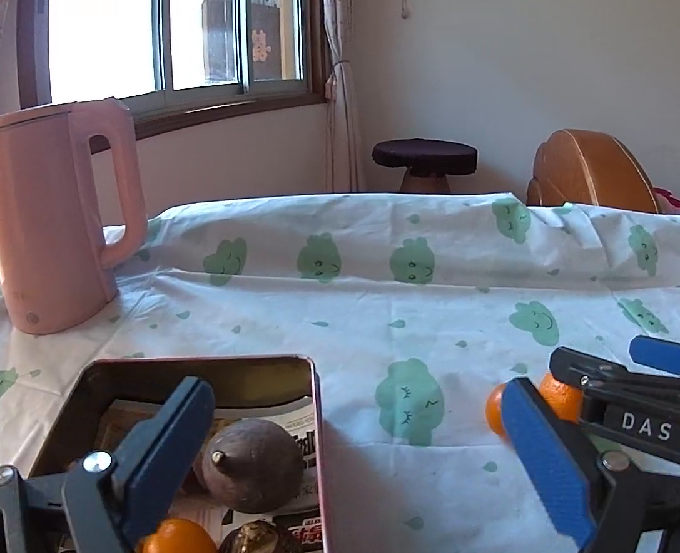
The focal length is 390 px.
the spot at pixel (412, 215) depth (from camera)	39 cm
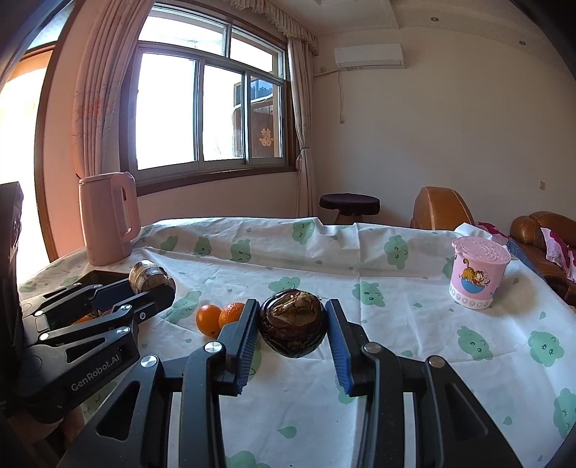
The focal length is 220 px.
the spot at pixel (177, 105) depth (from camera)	116 cm
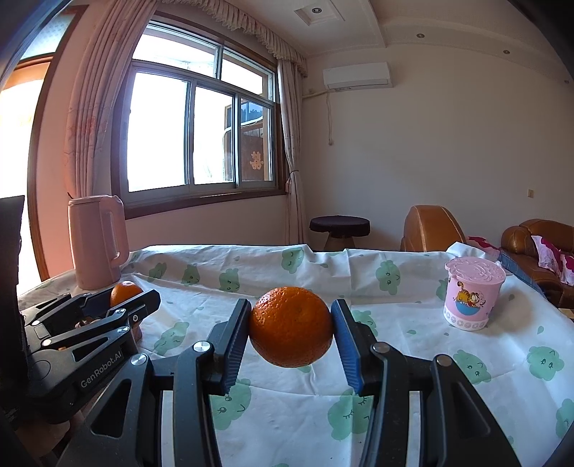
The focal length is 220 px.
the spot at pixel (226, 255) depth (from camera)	43 cm
